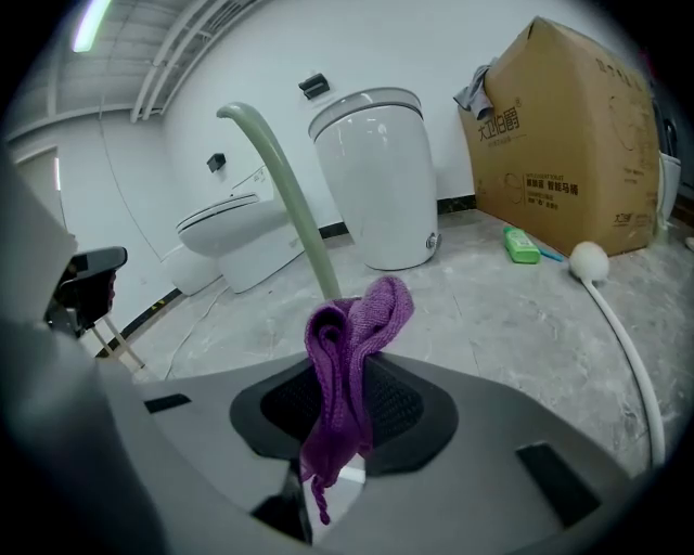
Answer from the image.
Operator: How far do you reckon pixel <491, 240> is from pixel <363, 150>?
[A] 109.5 cm
[B] 54.2 cm
Robot: B
Operator: camera to pixel <363, 150> distance pls
[A] 8.3 cm
[B] 62.9 cm
[C] 16.3 cm
[D] 32.0 cm
Robot: D
Operator: Give me the depth of pixel <455, 153>.
[A] 75.6 cm
[B] 161.2 cm
[C] 343.6 cm
Robot: A
Operator: Does the gap between the lens and pixel <402, 189> exceed 60 cm?
[A] Yes
[B] No
Robot: B
Operator: Say the depth of pixel <491, 240>.
[A] 24.4 cm
[B] 6.2 cm
[C] 12.3 cm
[D] 48.6 cm
Robot: D
